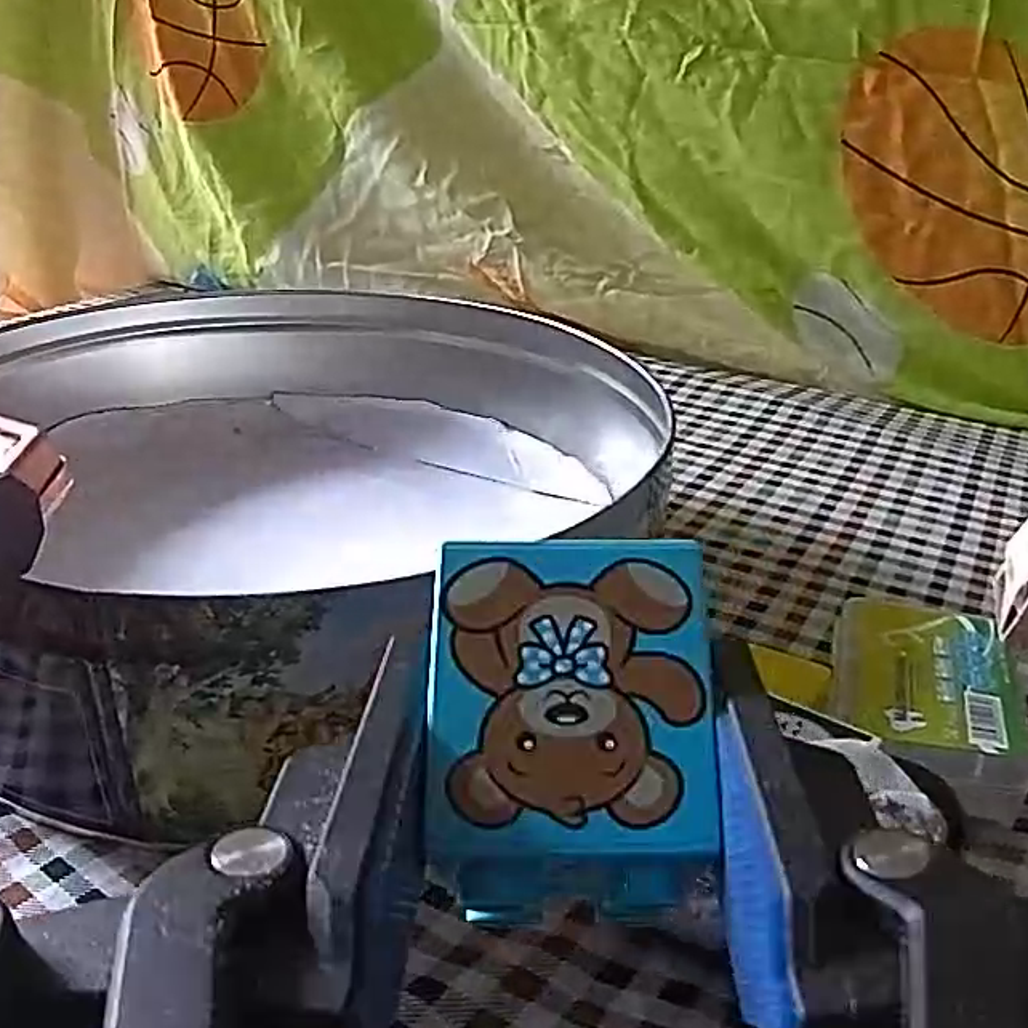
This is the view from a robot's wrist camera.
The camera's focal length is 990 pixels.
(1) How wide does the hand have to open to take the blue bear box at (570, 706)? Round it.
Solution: 3 cm
